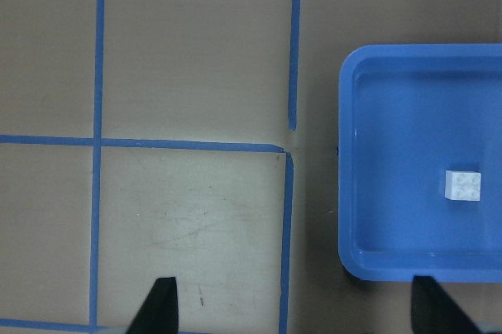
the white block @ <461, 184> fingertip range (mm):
346
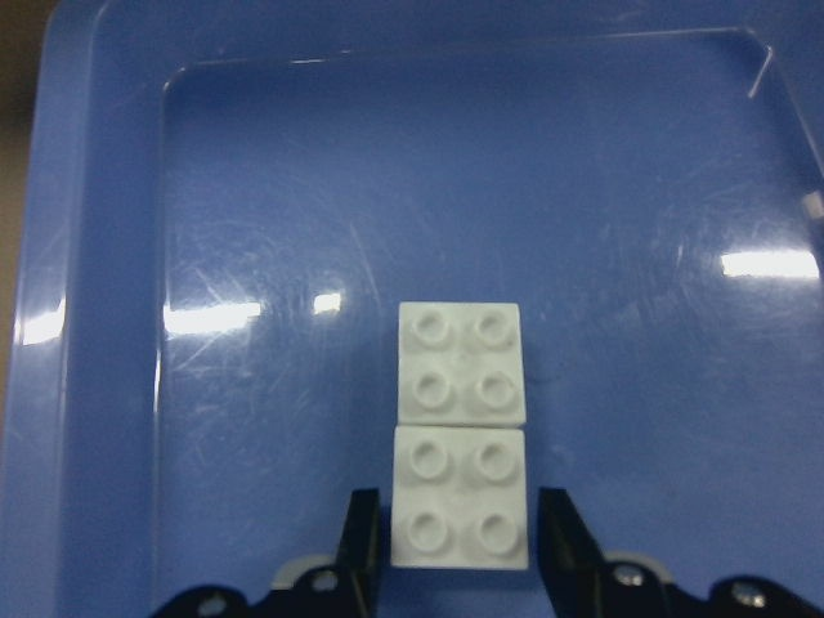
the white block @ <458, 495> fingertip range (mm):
24
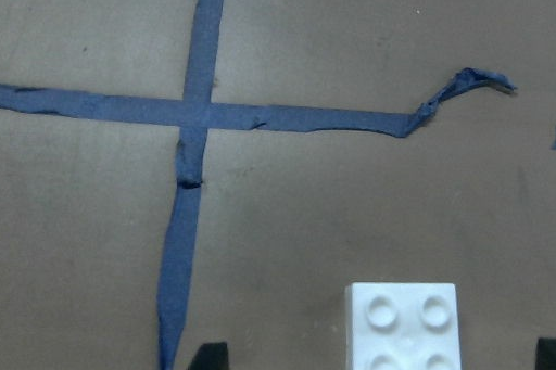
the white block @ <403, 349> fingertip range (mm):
15
